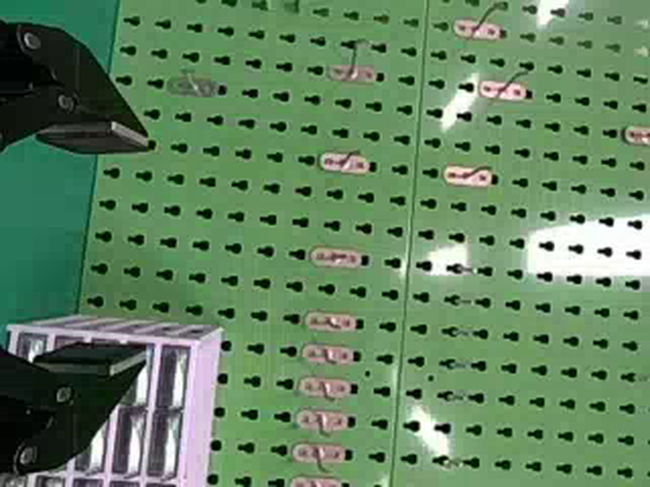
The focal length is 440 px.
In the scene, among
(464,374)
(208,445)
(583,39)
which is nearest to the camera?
(208,445)

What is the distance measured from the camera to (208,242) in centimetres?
68.8

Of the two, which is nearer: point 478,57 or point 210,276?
point 210,276

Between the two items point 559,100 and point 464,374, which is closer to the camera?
point 464,374

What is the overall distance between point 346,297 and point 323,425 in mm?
196

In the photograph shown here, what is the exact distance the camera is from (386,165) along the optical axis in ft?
2.285

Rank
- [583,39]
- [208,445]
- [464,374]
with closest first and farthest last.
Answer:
[208,445]
[464,374]
[583,39]

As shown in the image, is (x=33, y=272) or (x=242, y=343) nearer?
(x=33, y=272)

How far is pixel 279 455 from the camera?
655 millimetres

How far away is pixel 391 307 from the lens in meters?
0.678

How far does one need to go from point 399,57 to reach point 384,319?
16.67 inches

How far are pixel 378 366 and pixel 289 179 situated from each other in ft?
1.052

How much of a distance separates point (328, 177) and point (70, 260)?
396mm

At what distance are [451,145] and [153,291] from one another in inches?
20.47

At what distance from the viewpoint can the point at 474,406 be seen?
0.672m

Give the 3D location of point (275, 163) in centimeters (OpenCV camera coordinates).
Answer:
(-7.8, -12.5, 68.8)

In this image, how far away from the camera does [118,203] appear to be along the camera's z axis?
67.3 centimetres

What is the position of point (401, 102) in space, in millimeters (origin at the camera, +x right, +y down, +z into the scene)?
(123, -228, 706)

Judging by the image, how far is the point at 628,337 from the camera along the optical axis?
0.690m

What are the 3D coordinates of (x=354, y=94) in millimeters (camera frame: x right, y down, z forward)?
(47, -240, 705)

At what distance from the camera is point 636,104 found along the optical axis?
72.1cm

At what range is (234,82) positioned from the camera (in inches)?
27.51

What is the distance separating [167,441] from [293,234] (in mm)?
329
